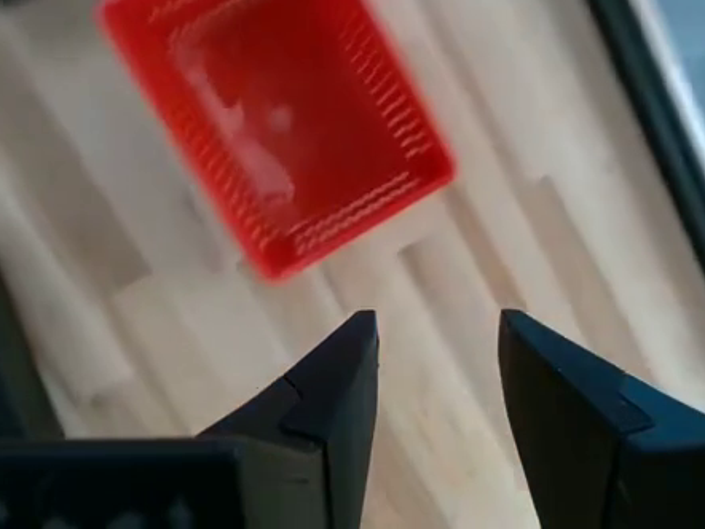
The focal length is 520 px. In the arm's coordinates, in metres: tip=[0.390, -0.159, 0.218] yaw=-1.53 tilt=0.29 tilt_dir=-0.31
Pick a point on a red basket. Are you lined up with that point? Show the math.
Red basket: pixel (252, 45)
Going straight down, the gripper lands at: (375, 243)
Gap right in the picture: about -0.073 m
Gap up in the picture: about 0.118 m
Picture right, in the arm's axes = (cos(yaw), sin(yaw)) = (cos(-1.53), sin(-1.53)) = (0.041, -0.999)
Picture up, in the arm's axes = (-sin(yaw), cos(yaw)) = (0.999, 0.041)
Move = gap right * picture right + gap up * picture up = -0.073 * (0.041, -0.999) + 0.118 * (0.999, 0.041) = (0.115, 0.078) m
Goal = tip + move = (0.390, -0.159) + (0.115, 0.078) = (0.505, -0.081) m
Distance to move = sqrt(0.115^2 + 0.078^2) = 0.139 m
Lined up (within 0.02 m)? 0.139 >= 0.02, so no
